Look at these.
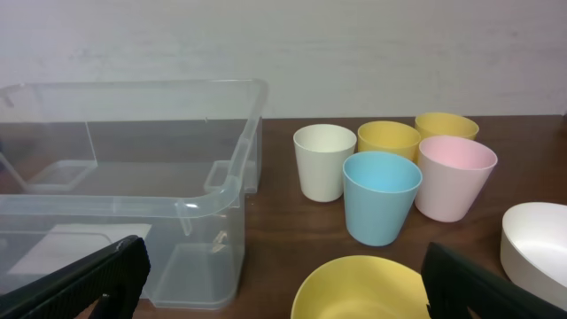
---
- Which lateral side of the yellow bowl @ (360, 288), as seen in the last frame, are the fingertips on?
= left
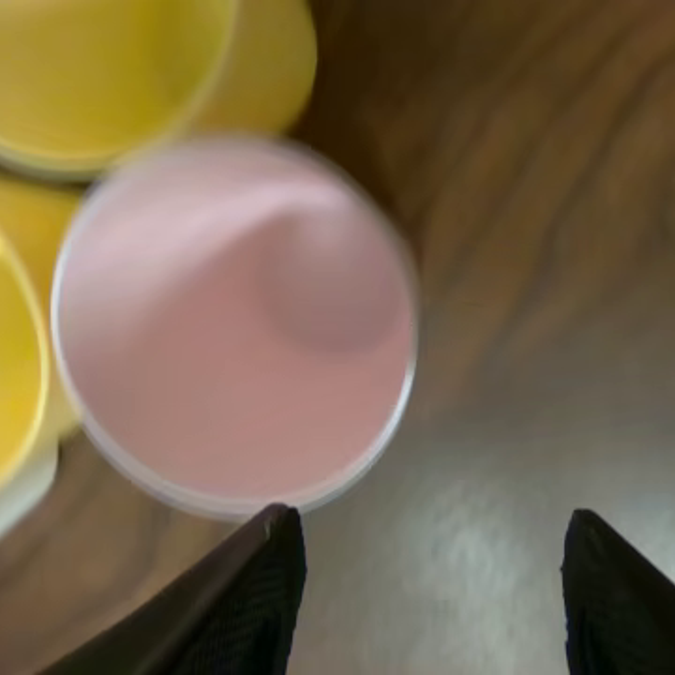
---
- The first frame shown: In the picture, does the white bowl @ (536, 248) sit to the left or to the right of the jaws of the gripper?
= right
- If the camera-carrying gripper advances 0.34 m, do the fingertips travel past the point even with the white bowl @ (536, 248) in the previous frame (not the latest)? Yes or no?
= yes
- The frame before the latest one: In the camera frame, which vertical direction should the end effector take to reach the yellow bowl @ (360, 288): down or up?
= down
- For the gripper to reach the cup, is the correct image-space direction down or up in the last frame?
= up
